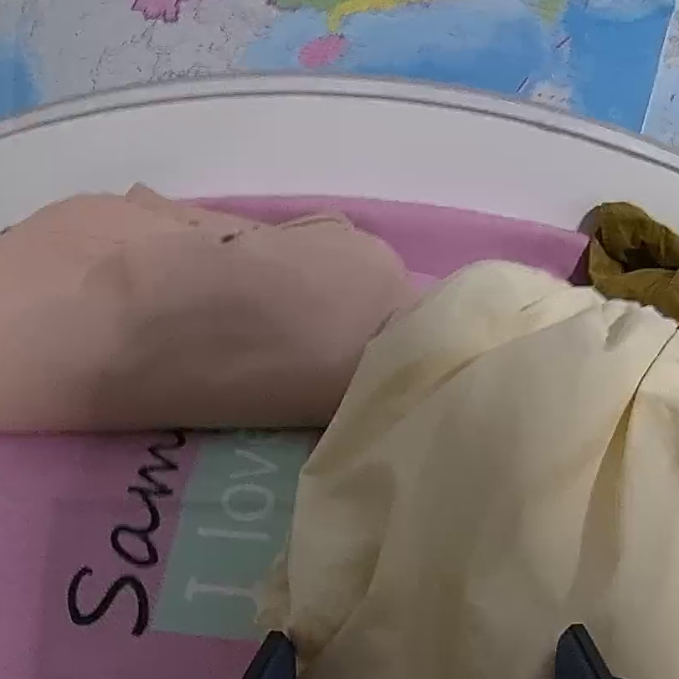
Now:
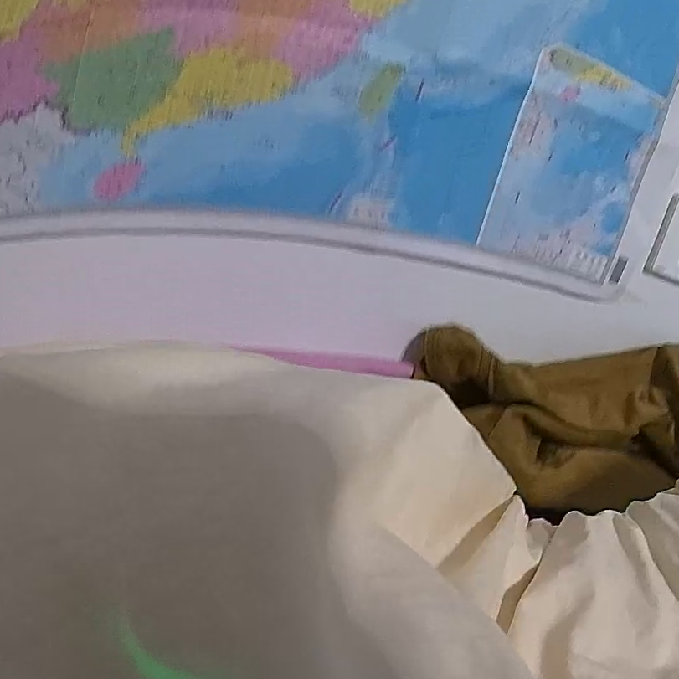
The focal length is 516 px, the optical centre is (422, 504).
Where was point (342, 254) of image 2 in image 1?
[527, 131]
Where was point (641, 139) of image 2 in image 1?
out of view
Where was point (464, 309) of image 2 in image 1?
[632, 190]
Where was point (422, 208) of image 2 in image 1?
[594, 98]
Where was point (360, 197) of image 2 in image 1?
[542, 83]
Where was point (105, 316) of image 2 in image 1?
[304, 168]
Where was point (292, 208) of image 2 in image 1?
[484, 87]
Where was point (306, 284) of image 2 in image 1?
[496, 153]
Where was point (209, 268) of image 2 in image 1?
[409, 132]
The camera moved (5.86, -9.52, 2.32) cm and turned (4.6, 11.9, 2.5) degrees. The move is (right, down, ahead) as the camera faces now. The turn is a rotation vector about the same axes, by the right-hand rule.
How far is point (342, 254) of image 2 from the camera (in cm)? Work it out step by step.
Same point in image 1: (527, 131)
Lens distortion: too large to triangulate
Depth by eye ≈ 34.2 cm
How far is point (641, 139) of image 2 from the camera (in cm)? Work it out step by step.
Same point in image 1: out of view, so can't triangulate
Depth by eye ≈ 32.5 cm
